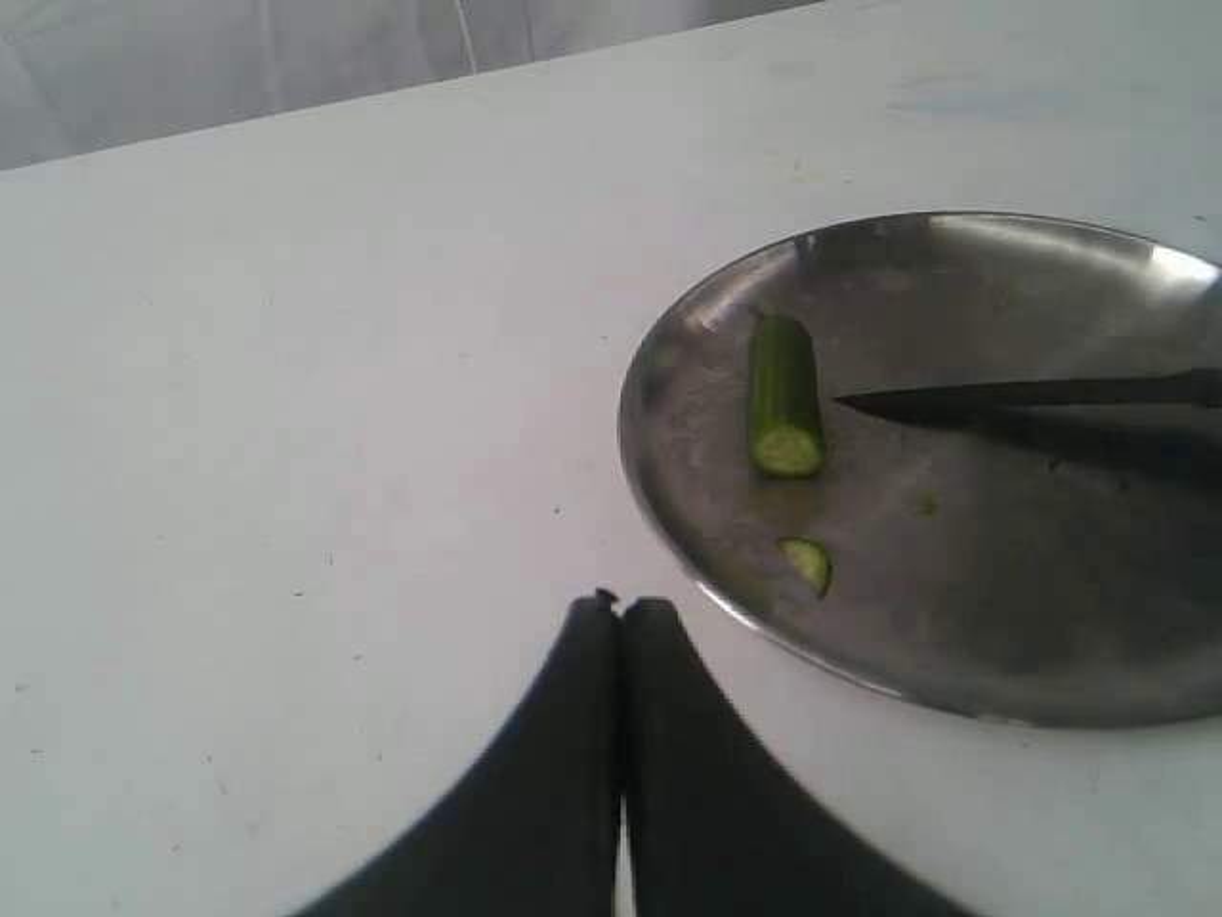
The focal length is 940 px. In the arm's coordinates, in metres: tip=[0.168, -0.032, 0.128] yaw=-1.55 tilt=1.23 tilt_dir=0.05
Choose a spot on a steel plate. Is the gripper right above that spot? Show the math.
Steel plate: at (671, 342)
Going straight down, the gripper lands: below the image
Gap right in the image ~ 0.015 m
Gap up in the image ~ 0.248 m
Image right, in the arm's axes = (cos(yaw), sin(yaw)) = (cos(-1.55), sin(-1.55)) = (0.021, -1.000)
Image up, in the arm's axes = (-sin(yaw), cos(yaw)) = (1.000, 0.021)
Move = gap right * image right + gap up * image up = 0.015 * (0.021, -1.000) + 0.248 * (1.000, 0.021) = (0.248, -0.010) m
New position = tip + move = (0.168, -0.032) + (0.248, -0.010) = (0.416, -0.042) m
Length of the move = sqrt(0.248**2 + (-0.010)**2) = 0.248 m
Lined up (within 0.02 m)? 0.248 >= 0.02, so no
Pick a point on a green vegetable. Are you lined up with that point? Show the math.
Green vegetable: at (787, 394)
Going straight down, the gripper lands: below the image
Gap right in the image ~ 0.054 m
Gap up in the image ~ 0.191 m
Image right, in the arm's axes = (cos(yaw), sin(yaw)) = (cos(-1.55), sin(-1.55)) = (0.021, -1.000)
Image up, in the arm's axes = (-sin(yaw), cos(yaw)) = (1.000, 0.021)
Move = gap right * image right + gap up * image up = 0.054 * (0.021, -1.000) + 0.191 * (1.000, 0.021) = (0.192, -0.050) m
New position = tip + move = (0.168, -0.032) + (0.192, -0.050) = (0.360, -0.082) m
Length of the move = sqrt(0.192**2 + (-0.050)**2) = 0.198 m
Lined up (within 0.02 m)? 0.198 >= 0.02, so no
